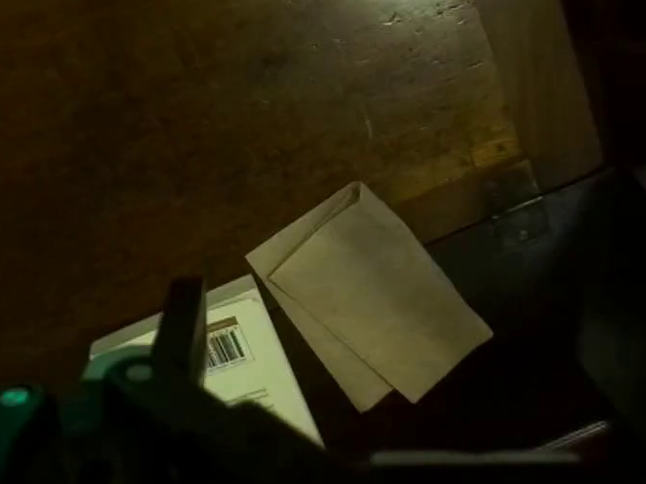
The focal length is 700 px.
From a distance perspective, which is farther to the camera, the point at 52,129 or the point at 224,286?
the point at 224,286

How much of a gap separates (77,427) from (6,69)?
409 mm

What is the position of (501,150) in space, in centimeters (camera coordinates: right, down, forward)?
(13.4, -6.9, 53.9)

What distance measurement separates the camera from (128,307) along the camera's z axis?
51.0 cm

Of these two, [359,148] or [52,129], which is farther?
[359,148]

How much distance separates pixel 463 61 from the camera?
1.687 feet

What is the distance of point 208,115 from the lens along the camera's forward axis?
48.6 cm

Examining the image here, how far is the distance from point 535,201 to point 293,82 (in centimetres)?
21.0

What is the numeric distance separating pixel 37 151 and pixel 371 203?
23.9cm

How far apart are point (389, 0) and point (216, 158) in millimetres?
164

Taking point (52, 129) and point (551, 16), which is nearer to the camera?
point (52, 129)

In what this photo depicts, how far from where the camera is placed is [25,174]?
47.0cm

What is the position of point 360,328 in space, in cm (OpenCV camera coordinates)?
(2.8, 6.7, 55.1)

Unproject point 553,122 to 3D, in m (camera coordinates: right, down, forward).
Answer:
(0.173, -0.090, 0.542)

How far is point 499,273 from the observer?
0.57 m

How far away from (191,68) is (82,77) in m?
0.07

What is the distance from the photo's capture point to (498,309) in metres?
0.58

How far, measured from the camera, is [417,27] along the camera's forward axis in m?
0.50

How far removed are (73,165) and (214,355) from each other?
0.548 feet

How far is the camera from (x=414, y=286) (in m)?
0.55

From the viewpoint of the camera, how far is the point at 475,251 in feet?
1.82
